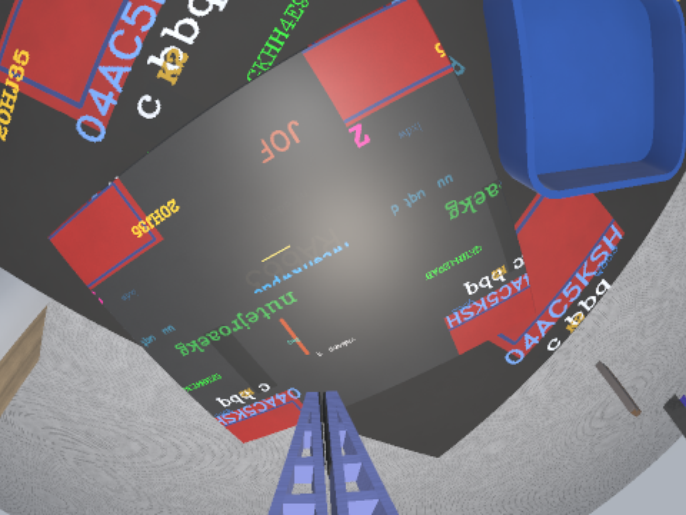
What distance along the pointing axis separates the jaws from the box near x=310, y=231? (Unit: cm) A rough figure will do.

7 centimetres

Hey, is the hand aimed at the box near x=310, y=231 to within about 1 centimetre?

No

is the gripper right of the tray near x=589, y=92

No

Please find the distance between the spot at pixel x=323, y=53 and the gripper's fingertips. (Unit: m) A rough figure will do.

0.12 metres

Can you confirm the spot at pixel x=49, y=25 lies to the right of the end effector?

No

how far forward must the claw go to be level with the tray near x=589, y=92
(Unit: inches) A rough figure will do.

6 inches

